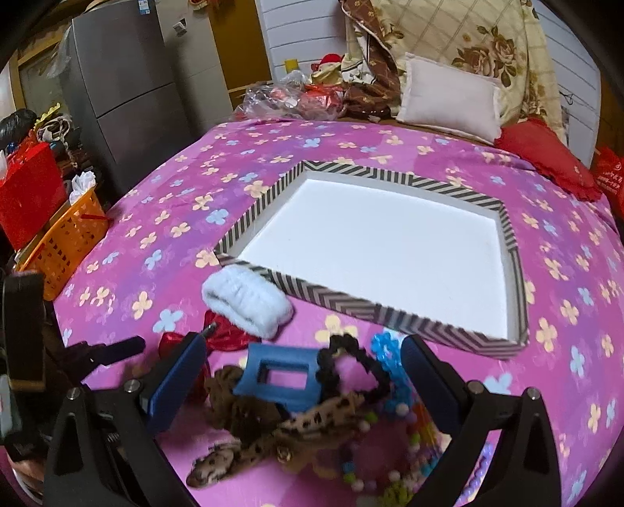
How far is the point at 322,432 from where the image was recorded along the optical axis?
0.390 ft

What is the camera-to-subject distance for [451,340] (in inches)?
6.44

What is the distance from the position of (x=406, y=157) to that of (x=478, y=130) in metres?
0.506

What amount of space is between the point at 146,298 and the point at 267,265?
0.175 metres

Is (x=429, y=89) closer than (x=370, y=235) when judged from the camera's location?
No

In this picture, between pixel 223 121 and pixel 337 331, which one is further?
pixel 223 121

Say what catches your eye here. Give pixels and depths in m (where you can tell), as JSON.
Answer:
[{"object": "empty zigzag-striped box", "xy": [460, 332], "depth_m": 0.150}, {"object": "leopard bow", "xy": [296, 433], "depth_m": 0.131}, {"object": "black scrunchie", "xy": [351, 363], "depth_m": 0.187}, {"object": "white fluffy band", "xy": [246, 302]}, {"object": "grey fridge", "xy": [129, 90]}, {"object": "brown scrunchie", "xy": [238, 410], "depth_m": 0.146}]

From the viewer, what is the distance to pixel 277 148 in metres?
0.533

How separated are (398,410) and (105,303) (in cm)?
41.0

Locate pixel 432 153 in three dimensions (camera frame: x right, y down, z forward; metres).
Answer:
(0.266, -0.231, 0.390)

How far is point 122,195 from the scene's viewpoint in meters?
0.975

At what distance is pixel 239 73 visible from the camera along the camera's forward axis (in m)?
1.010

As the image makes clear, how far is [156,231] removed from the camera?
379 mm

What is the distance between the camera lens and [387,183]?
12.89 inches

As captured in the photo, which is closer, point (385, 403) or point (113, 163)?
point (385, 403)

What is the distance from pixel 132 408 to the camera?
2.04 inches

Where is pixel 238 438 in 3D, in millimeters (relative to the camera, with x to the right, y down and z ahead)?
(-51, 138, 151)

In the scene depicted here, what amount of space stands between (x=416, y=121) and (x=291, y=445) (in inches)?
36.57
